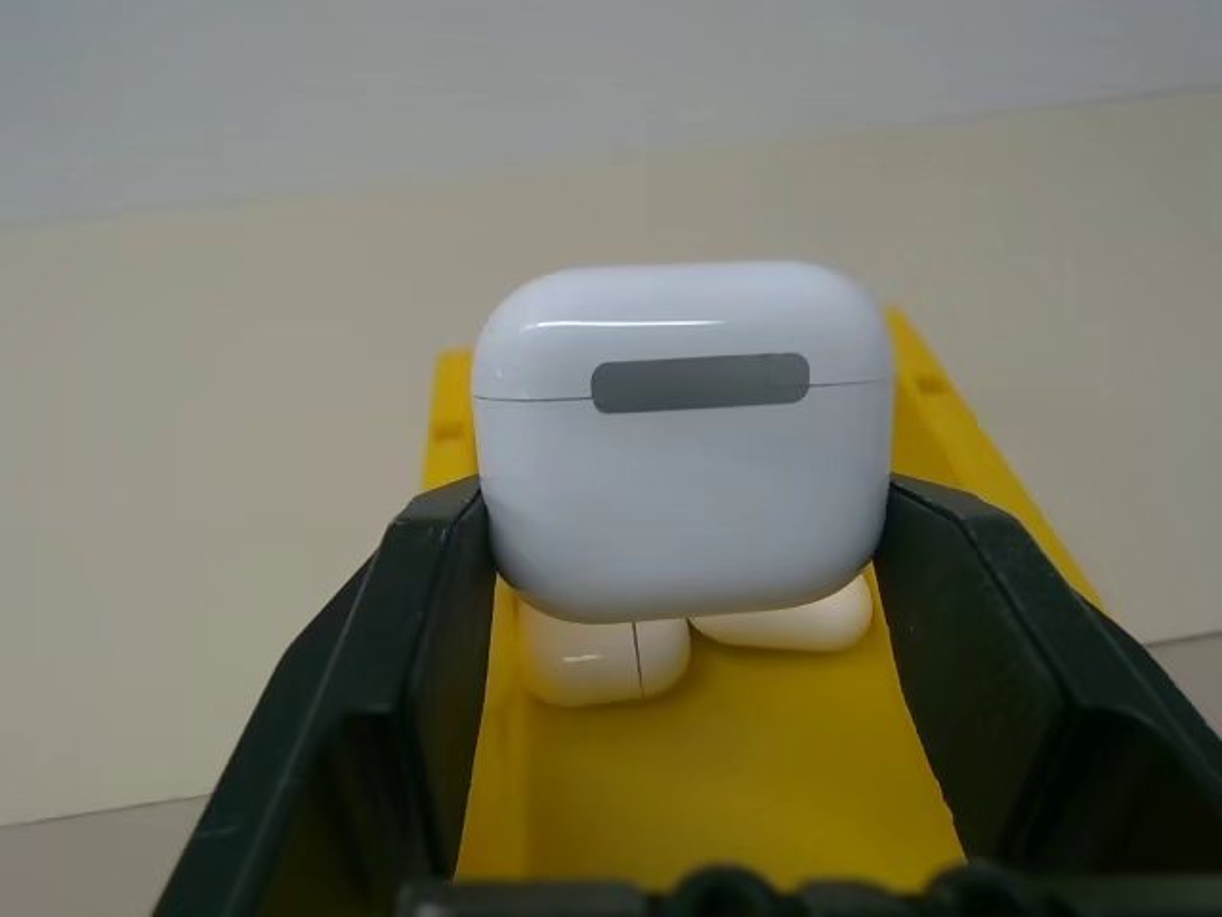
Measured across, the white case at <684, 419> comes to 4.7 cm.
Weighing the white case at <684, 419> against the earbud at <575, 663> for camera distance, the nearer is the white case.
